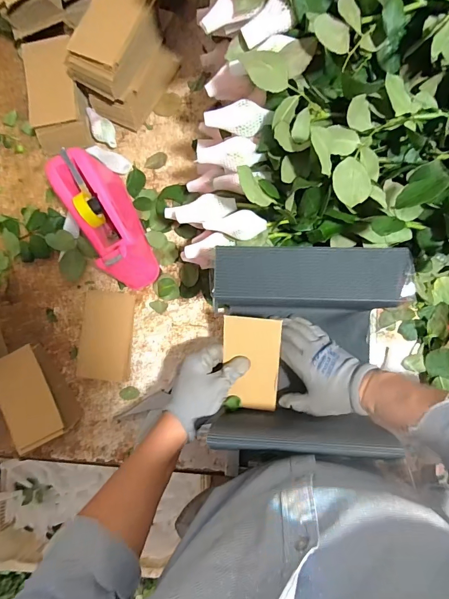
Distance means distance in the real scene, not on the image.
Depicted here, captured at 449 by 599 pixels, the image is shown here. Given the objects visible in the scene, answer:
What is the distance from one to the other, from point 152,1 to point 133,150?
20.5cm

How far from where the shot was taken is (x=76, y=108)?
60.2 centimetres

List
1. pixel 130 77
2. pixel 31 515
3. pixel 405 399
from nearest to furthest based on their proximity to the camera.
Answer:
pixel 405 399 < pixel 130 77 < pixel 31 515

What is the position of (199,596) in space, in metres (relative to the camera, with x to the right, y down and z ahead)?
(-0.015, 0.191, 0.224)

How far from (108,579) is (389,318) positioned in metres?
0.481

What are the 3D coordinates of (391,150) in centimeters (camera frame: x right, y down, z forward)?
(20.1, -17.7, 41.5)

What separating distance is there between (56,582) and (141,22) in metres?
0.685

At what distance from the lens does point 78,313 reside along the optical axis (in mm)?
615

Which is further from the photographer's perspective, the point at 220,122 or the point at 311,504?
the point at 220,122

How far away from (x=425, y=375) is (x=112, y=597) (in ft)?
1.558

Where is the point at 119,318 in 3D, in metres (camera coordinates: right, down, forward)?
(-0.170, 0.033, 0.597)

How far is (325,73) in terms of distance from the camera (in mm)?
399

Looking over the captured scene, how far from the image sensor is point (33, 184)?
650 mm

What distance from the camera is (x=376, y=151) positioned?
41.4 centimetres

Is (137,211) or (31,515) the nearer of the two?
(137,211)

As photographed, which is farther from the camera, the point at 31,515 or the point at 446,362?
the point at 31,515

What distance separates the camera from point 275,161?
40.4 centimetres

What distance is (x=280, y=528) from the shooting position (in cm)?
26.9

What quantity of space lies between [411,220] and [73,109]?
54.6 centimetres

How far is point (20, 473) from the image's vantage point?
3.711 ft

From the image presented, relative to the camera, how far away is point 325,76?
402 millimetres

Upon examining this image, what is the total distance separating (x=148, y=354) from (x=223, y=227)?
10.10 inches

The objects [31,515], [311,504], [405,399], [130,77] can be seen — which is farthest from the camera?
[31,515]
